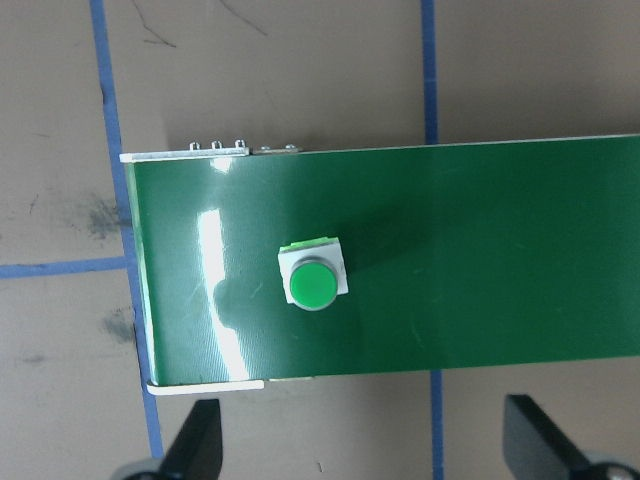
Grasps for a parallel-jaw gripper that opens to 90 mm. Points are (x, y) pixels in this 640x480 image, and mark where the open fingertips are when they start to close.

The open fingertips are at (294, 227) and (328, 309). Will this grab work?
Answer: Yes

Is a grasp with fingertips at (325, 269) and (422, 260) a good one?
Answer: No

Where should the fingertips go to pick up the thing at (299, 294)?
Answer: [[265, 277], [361, 261]]

